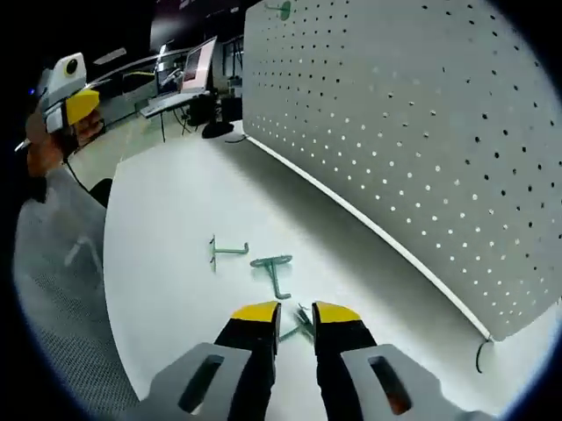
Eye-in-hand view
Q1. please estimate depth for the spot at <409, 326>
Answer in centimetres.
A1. 14.8cm

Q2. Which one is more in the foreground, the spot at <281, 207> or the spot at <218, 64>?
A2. The spot at <281, 207>

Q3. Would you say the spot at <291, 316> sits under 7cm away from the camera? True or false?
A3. False

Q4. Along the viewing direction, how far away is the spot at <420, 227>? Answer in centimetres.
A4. 18.8cm

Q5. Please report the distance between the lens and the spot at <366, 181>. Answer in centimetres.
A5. 23.1cm

